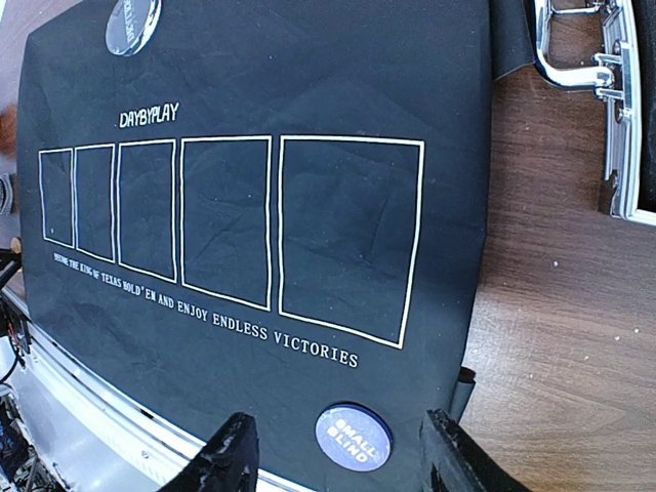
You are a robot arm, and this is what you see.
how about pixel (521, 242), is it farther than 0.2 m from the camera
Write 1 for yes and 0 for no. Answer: 0
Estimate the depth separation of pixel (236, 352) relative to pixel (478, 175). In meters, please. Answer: Compared with pixel (478, 175), pixel (236, 352) is farther from the lens by 0.08 m.
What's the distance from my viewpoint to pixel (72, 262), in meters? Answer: The estimated depth of pixel (72, 262) from the camera is 0.28 m.
